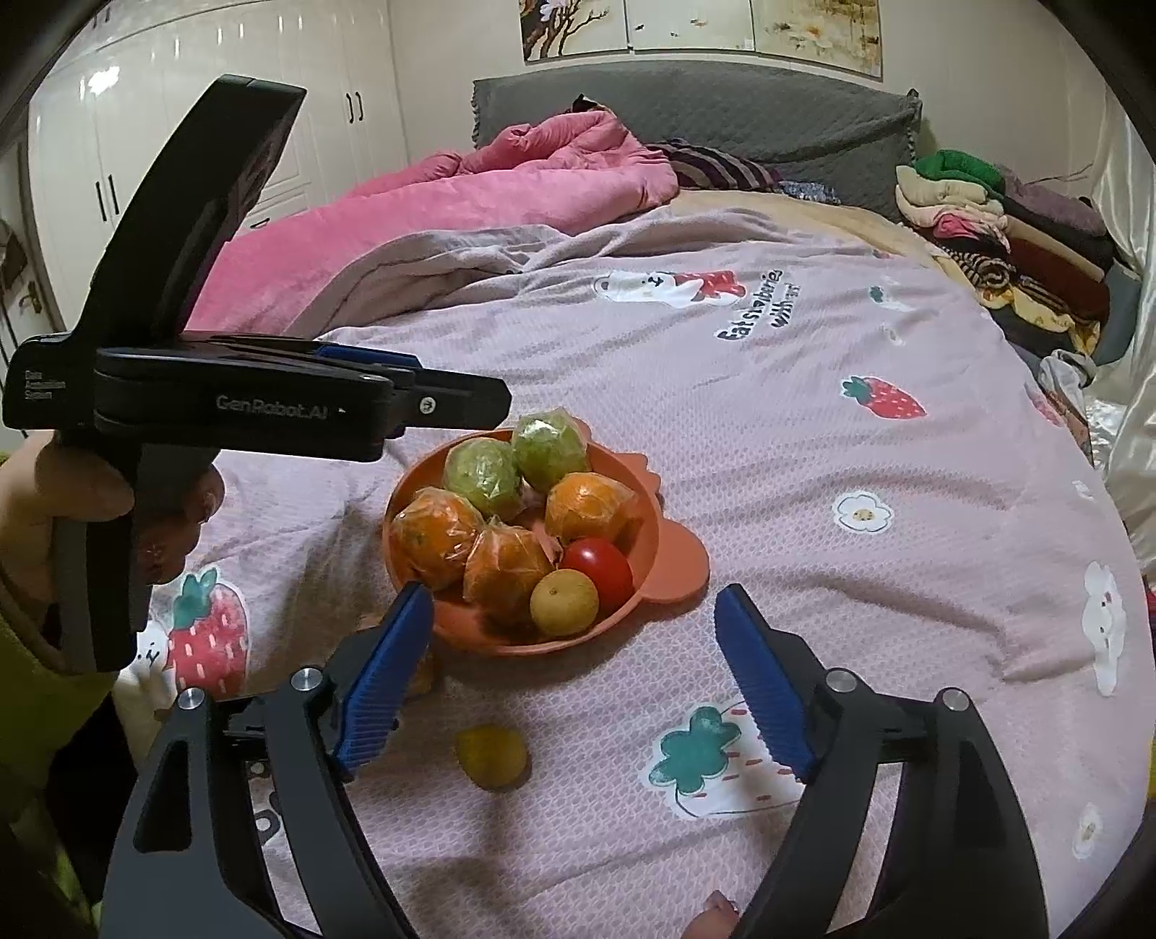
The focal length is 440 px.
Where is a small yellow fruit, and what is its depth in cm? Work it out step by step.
Position in the image: (564, 603)
Edge pixels: (558, 570), (569, 638)
Span in pixels = sqrt((569 - 558)**2 + (638 - 570)**2) = 69 px
Physical span ~ 2.6 cm
Depth = focal length * physical span / span in pixels = 440 * 2.6 / 69 = 16.6 cm
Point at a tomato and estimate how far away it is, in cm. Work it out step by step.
Position in the image: (603, 568)
Edge pixels: (578, 540), (622, 605)
Span in pixels = sqrt((622 - 578)**2 + (605 - 540)**2) = 78 px
Physical span ~ 3.2 cm
Depth = focal length * physical span / span in pixels = 440 * 3.2 / 78 = 18.1 cm
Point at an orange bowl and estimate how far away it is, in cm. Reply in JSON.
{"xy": [650, 570], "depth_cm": 18.1}
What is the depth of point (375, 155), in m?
2.003
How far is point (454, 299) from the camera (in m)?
0.452
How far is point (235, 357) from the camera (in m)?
0.075
